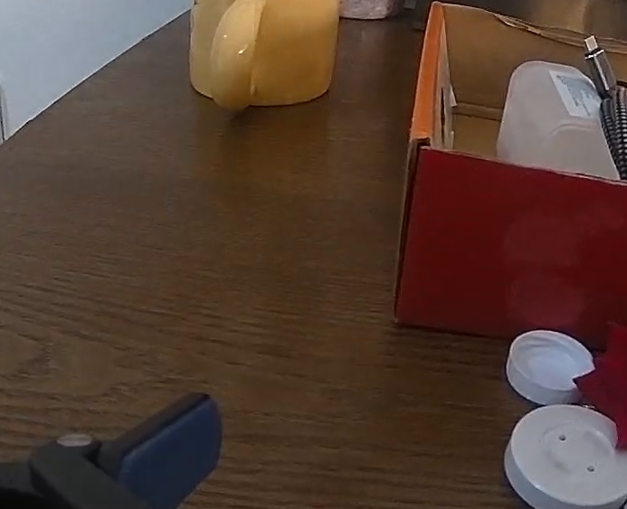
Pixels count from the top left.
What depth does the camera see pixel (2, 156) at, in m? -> About 0.345 m.
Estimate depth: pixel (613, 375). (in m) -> It's about 0.195 m away.
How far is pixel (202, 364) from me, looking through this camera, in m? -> 0.226 m, roughly.
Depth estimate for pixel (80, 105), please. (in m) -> Looks like 0.405 m.
